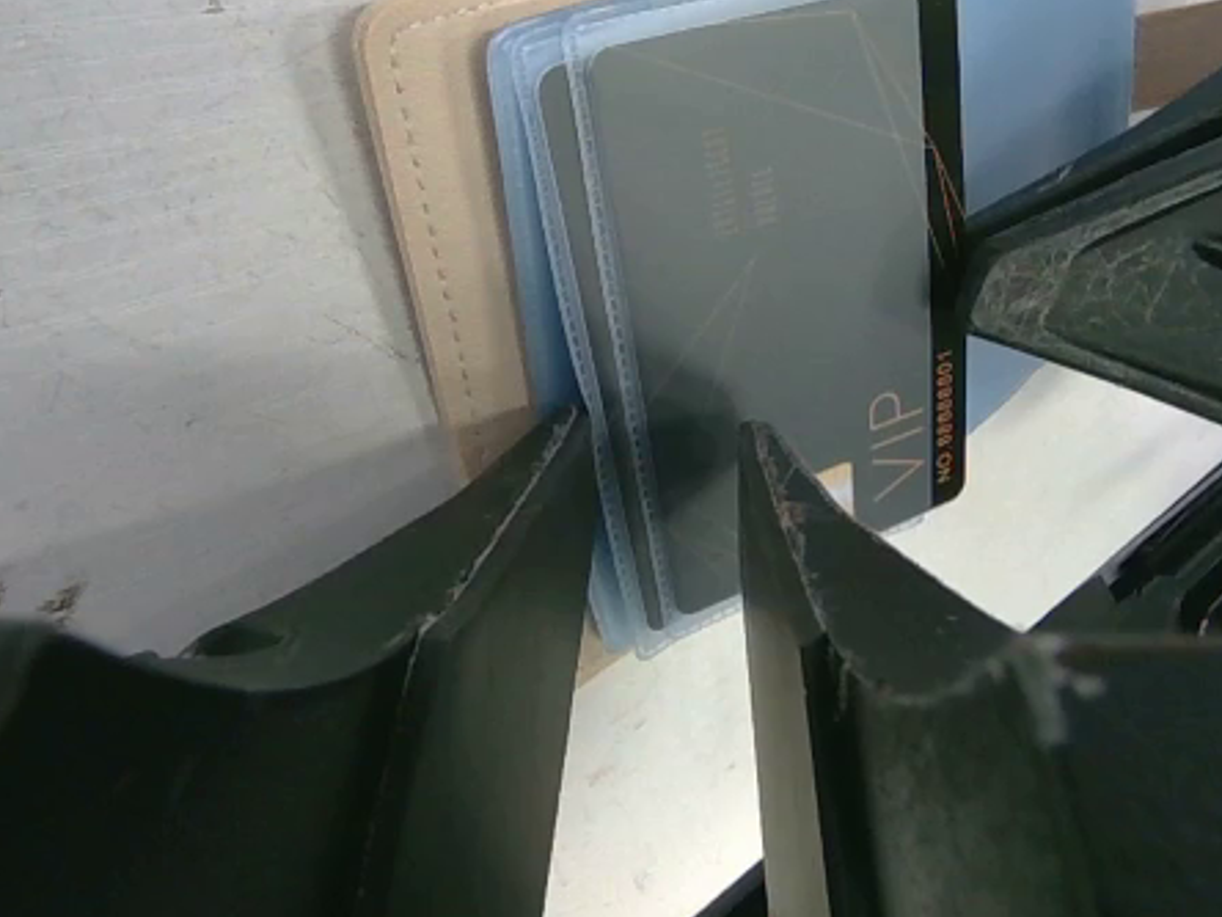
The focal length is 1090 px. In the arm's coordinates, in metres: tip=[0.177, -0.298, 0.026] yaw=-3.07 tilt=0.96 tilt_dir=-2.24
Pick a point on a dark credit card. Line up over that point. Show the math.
Dark credit card: at (777, 150)
Where the gripper would land: (642, 432)
Gap right in the picture ~ 0.018 m
Gap up in the picture ~ 0.039 m
Picture right, in the arm's axes = (cos(yaw), sin(yaw)) = (cos(-3.07), sin(-3.07)) = (-0.997, -0.072)
Picture up, in the arm's axes = (-sin(yaw), cos(yaw)) = (0.072, -0.997)
Move = gap right * picture right + gap up * picture up = 0.018 * (-0.997, -0.072) + 0.039 * (0.072, -0.997) = (-0.015, -0.040) m
New position = tip + move = (0.177, -0.298) + (-0.015, -0.040) = (0.162, -0.338) m
Length of the move = sqrt((-0.015)**2 + (-0.040)**2) = 0.043 m
Lined up before the move (within 0.02 m)? 0.043 >= 0.02, so no
